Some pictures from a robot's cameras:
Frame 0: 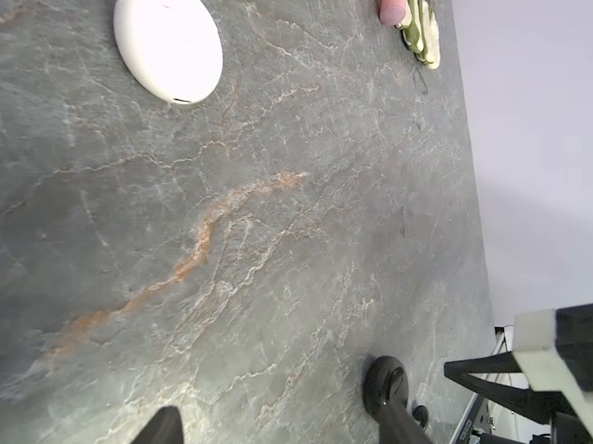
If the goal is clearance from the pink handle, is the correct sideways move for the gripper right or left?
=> left
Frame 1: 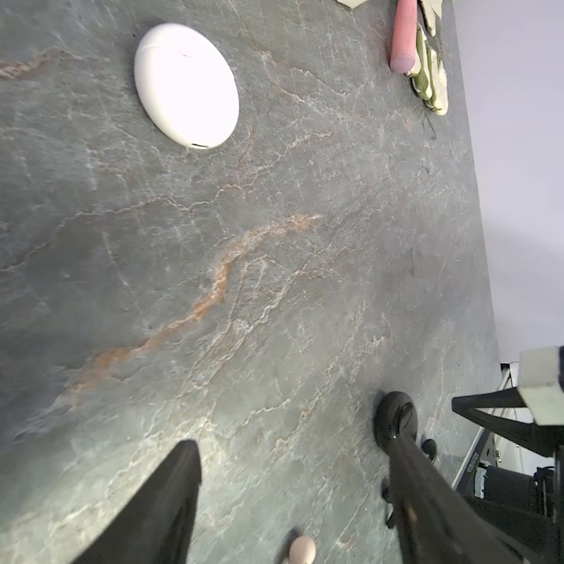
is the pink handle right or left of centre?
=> right
